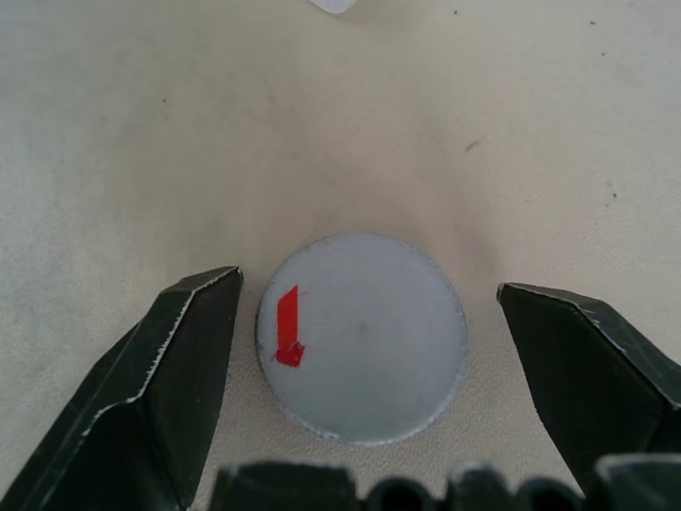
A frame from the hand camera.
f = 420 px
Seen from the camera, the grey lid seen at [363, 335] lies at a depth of 8.9 cm.
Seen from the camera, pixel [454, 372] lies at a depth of 9.5 cm.
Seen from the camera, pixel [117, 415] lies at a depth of 5.5 cm.
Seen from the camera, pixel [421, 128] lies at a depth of 12.8 cm.
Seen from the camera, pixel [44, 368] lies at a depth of 9.3 cm.
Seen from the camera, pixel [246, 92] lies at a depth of 12.5 cm.
